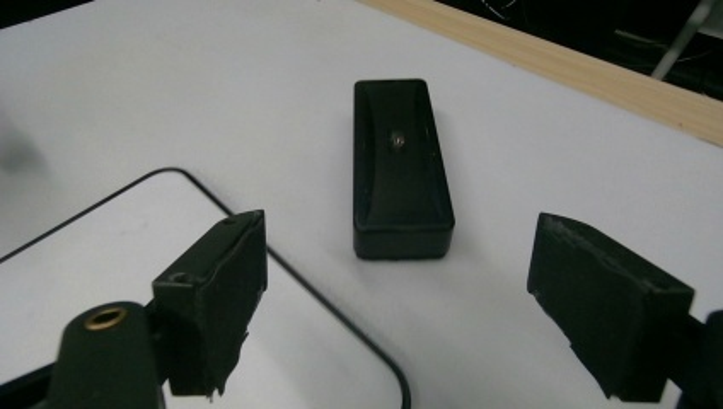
Query: How wide is the block near (401,171), so I know how far to open the claw? A rough figure will do.
Result: 5 centimeters
